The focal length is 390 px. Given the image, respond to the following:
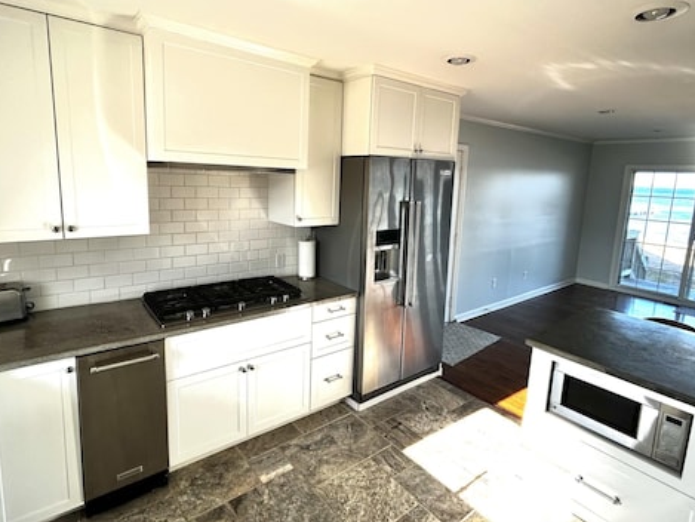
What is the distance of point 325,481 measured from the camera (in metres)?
2.29

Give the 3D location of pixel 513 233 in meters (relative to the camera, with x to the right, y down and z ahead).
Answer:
(2.23, -0.39, 5.20)

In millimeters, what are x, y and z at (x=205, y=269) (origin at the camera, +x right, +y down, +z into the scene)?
(-991, 47, 2694)

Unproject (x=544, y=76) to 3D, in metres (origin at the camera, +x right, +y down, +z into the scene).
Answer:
(1.30, -1.22, 2.47)

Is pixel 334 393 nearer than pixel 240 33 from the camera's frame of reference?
No

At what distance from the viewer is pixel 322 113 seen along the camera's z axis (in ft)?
8.45

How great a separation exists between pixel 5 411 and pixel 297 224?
172 cm

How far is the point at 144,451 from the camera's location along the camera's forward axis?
81.3 inches

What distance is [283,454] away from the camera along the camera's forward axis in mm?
2485

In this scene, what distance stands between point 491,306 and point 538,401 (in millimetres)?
3258

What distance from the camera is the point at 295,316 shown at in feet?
8.32

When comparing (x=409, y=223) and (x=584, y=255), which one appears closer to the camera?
(x=409, y=223)

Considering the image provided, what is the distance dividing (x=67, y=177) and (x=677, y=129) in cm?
627

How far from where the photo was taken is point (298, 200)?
2611 millimetres

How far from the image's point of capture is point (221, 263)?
9.04ft

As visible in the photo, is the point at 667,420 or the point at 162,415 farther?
the point at 162,415

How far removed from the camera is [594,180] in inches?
248

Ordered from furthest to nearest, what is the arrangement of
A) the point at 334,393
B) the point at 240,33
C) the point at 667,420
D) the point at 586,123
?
the point at 586,123 > the point at 334,393 > the point at 240,33 > the point at 667,420

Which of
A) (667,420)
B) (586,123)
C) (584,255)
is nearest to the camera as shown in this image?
(667,420)

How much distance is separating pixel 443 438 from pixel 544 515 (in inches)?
27.6

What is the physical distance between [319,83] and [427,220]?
125cm

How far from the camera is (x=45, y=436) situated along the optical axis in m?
1.80

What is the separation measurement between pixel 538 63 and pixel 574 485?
7.52ft
